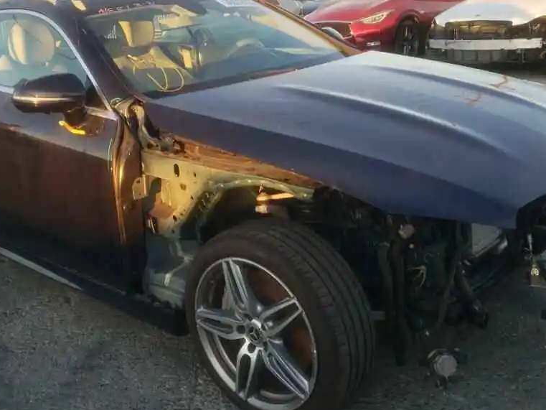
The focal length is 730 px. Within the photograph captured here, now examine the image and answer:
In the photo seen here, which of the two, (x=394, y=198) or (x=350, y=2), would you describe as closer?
(x=394, y=198)

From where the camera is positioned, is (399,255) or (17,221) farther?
(17,221)

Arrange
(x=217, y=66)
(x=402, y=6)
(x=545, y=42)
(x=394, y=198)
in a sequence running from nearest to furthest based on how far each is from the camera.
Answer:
(x=394, y=198) → (x=217, y=66) → (x=545, y=42) → (x=402, y=6)

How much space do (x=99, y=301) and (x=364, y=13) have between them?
9.12m

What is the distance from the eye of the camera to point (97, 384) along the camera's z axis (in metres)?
3.05

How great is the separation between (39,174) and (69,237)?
1.05 ft

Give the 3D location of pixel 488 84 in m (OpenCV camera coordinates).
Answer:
(0.99, -0.56, 3.39)

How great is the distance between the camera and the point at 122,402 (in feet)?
9.59

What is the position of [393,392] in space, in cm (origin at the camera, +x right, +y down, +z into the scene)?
(47, 73, 290)

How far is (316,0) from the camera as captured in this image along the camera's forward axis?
15.4 m

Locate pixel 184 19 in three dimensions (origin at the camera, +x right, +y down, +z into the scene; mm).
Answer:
(-447, -937, 3629)

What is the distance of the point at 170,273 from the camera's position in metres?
3.04

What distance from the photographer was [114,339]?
342cm

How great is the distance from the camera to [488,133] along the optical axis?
107 inches

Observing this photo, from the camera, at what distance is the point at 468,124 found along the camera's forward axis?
108 inches

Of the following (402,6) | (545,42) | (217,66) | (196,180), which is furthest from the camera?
(402,6)

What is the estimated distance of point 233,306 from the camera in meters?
2.73

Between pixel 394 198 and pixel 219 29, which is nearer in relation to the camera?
pixel 394 198

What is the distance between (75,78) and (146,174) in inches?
20.6

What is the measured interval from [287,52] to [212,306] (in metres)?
1.52

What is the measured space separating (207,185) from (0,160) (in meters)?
1.28

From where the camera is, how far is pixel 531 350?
3.14m

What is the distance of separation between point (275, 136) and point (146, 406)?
1199 mm
